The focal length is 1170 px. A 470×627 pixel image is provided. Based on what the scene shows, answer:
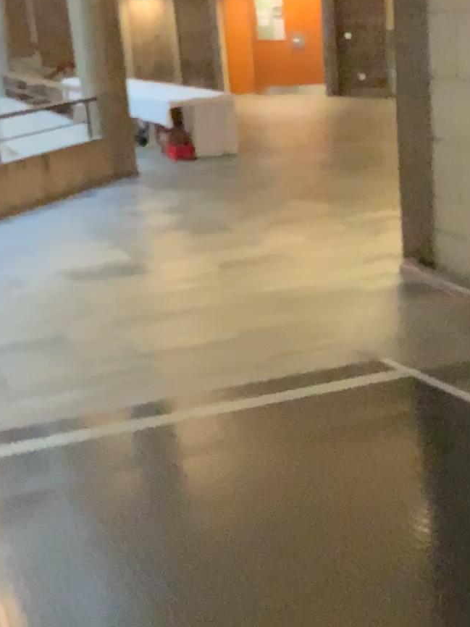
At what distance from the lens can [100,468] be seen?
467 cm

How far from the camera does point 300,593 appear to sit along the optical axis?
3333 millimetres

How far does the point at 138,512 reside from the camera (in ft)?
13.6

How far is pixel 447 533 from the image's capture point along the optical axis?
365 cm
